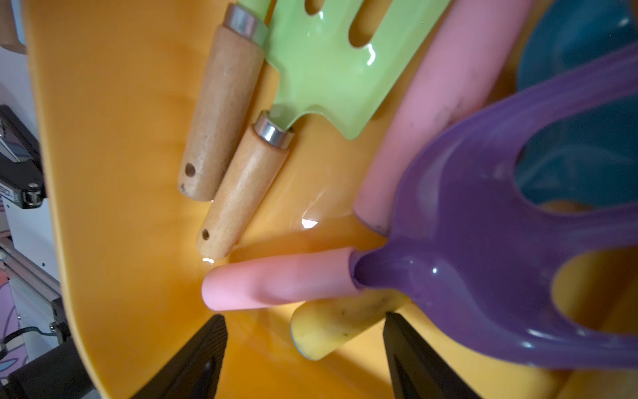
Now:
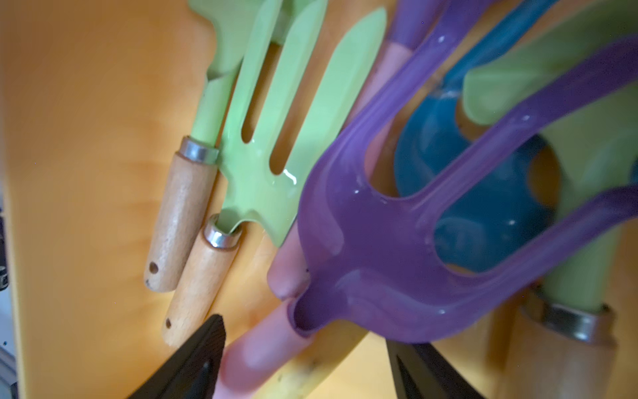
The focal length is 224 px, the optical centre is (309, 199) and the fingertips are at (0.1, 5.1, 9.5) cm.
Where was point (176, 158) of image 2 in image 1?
[220, 30]
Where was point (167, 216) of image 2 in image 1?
[207, 106]
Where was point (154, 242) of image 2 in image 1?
[191, 138]
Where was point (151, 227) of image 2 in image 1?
[187, 119]
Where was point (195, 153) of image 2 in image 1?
[243, 24]
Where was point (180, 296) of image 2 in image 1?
[222, 203]
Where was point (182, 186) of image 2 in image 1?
[226, 67]
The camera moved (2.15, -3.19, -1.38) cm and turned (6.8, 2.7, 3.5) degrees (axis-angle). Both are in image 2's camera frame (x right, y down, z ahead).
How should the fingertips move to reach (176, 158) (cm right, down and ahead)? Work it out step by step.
In image 1: (220, 30)
Lens distortion: small
Corrected for the turn = (220, 30) rotated by (-6.8, -2.7, -3.5) degrees = (206, 71)
Disparity in y = 71 - 158 = -87 px
Pixels from centre = 71 - 199 = -128 px
Depth = (focal length * move down - pixels from centre * move ahead) / disparity = (224 * (-3.19) - (-128) * (-1.38)) / (-87) = (-714.56 - 176.64) / (-87) = -891.2 / (-87) = 10.2 cm
Right of the camera = (x - centre x) * depth / focal length = (176 - 309) * 10.2 / 224 = -6.1 cm
Down from the camera = (y - centre y) * depth / focal length = (158 - 199) * 10.2 / 224 = -1.9 cm
From the fingertips = (right, down, depth) - fingertips = (-6.1, -1.9, 10.2) - (0.1, 5.1, 9.5) = (-6.2, -7.0, 0.7) cm
Is that point where the fingertips would close? no
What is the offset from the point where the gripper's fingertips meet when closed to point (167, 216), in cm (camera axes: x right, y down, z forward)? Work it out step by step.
In image 1: (207, 106)
Lens distortion: small, but non-square pixels can throw off triangulation
Depth by eye ~ 11.7 cm
Right of the camera = (x - centre x) * depth / focal length = (167 - 309) * 11.7 / 224 = -7.4 cm
Down from the camera = (y - centre y) * depth / focal length = (216 - 199) * 11.7 / 224 = 0.9 cm
From the fingertips = (right, down, depth) - fingertips = (-7.4, 0.9, 11.7) - (0.1, 5.1, 9.5) = (-7.5, -4.2, 2.2) cm
Is that point where the fingertips would close? no
